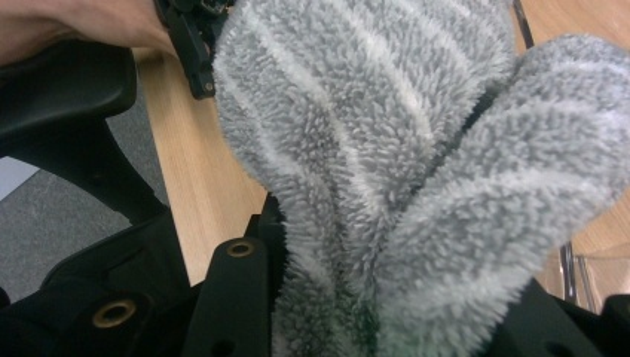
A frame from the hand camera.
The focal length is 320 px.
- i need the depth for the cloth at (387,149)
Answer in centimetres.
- Around 6.9 centimetres.
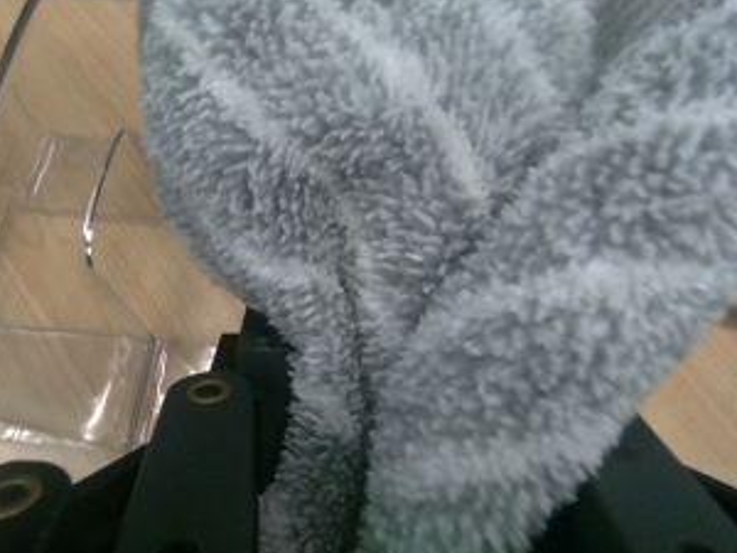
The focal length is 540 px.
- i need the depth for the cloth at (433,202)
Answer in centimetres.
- Around 7.1 centimetres.
